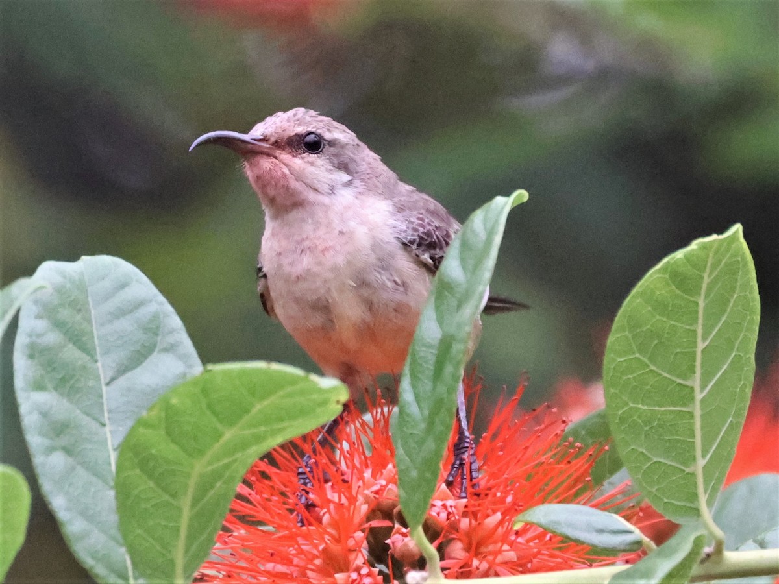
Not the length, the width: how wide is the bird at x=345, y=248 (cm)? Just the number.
4.3
